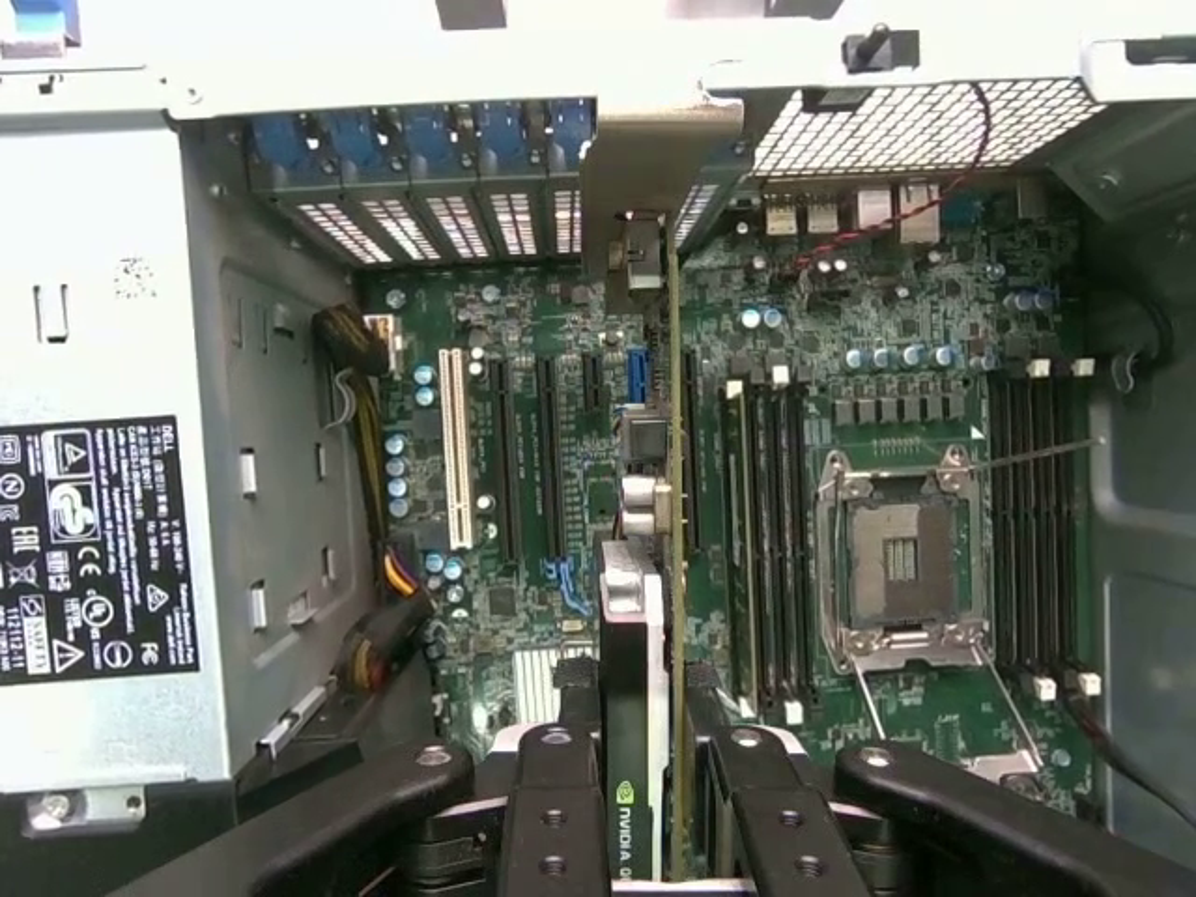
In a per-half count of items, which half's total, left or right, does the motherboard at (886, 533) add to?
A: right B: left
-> A
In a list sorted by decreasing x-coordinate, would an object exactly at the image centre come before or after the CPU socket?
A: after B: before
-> A
